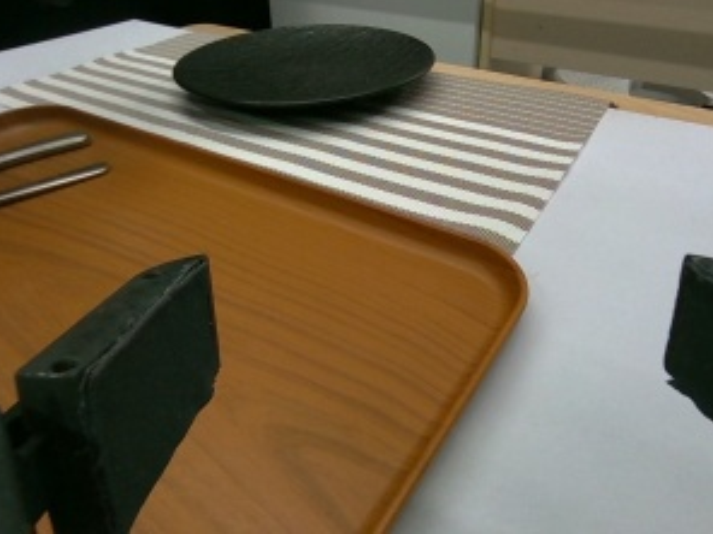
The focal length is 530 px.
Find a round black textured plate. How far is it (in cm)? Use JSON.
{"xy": [302, 63], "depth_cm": 45.2}
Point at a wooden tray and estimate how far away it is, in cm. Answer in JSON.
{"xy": [283, 318], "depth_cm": 20.9}
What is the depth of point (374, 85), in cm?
38.8
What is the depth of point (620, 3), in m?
1.269
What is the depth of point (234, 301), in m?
0.217
